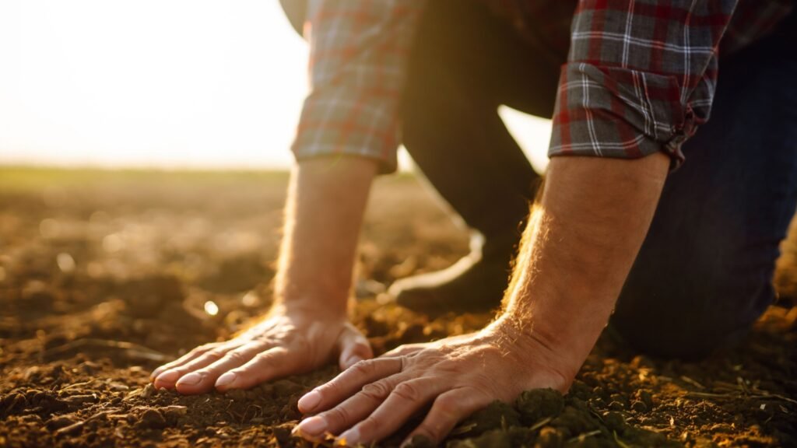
The z-distance from the camera to the shirt cuff at <619, 113> is 63.0 cm.
